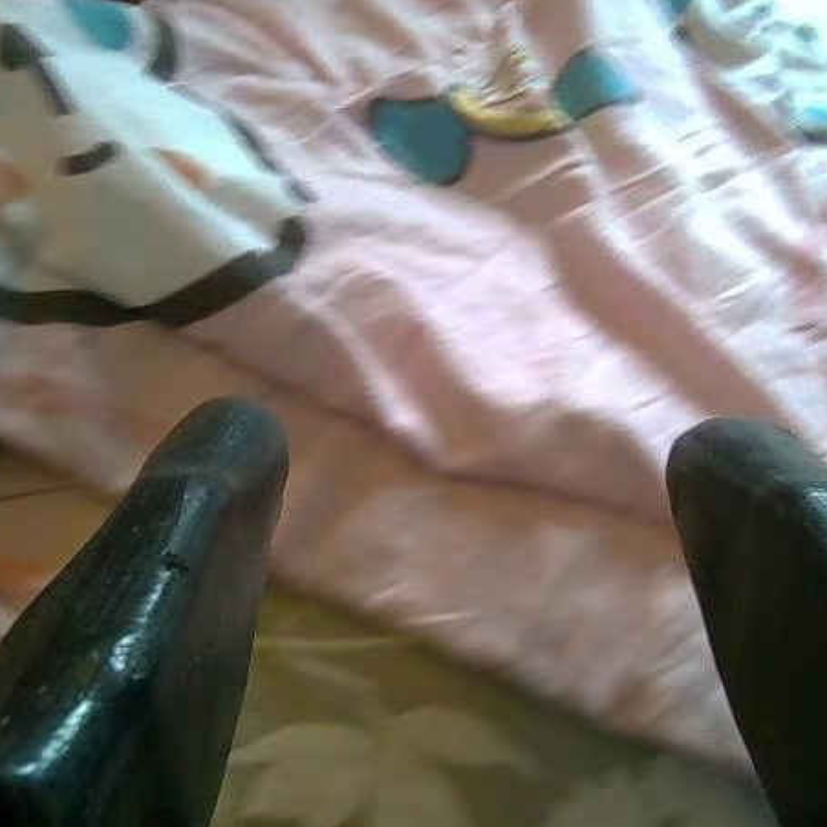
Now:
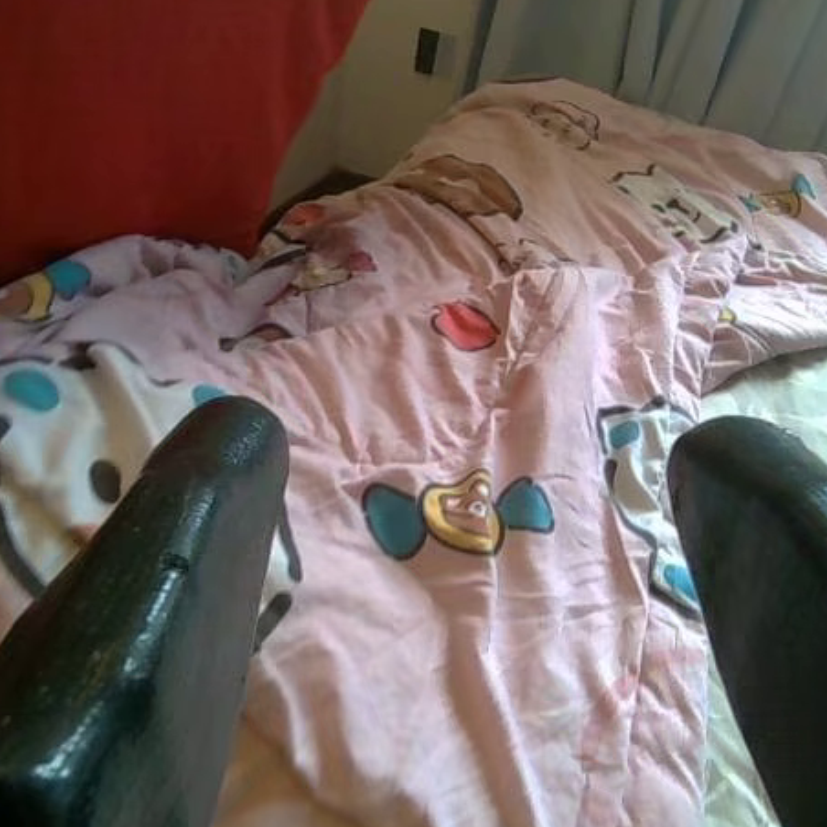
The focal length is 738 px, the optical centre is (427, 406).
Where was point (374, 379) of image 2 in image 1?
[331, 12]
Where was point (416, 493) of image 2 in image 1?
[437, 92]
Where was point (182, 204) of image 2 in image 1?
out of view
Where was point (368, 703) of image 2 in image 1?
[473, 331]
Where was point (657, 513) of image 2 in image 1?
[768, 57]
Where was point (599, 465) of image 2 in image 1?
[667, 31]
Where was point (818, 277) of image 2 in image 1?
out of view
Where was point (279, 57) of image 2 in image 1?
out of view
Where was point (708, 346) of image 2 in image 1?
out of view
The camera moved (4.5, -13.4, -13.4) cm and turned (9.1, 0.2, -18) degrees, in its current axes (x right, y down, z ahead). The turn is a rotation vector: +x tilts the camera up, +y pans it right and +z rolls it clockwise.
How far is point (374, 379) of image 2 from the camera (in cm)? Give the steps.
Same point in image 1: (331, 12)
Lens distortion: small
Without the rotation = (331, 12) rotated by (-9.1, -0.2, 18) degrees = (435, 141)
Shift in y = 141 - 379 = -238 px
Pixels from centre = 141 - 406 = -265 px
Depth = (focal length * move down - pixels from centre * move ahead) / shift = (738 * (-13.4) - (-265) * (-13.4)) / (-238) = (-9889.2 - 3551) / (-238) = -13440.2 / (-238) = 56.5 cm
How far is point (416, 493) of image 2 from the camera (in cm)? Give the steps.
Same point in image 1: (437, 92)
Lens distortion: small
Without the rotation = (437, 92) rotated by (-9.1, -0.2, 18) degrees = (508, 238)
Shift in y = 238 - 493 = -255 px
Pixels from centre = 238 - 406 = -168 px
Depth = (focal length * move down - pixels from centre * move ahead) / shift = (738 * (-13.4) - (-168) * (-13.4)) / (-255) = (-9889.2 - 2251.2) / (-255) = -12140.4 / (-255) = 47.6 cm
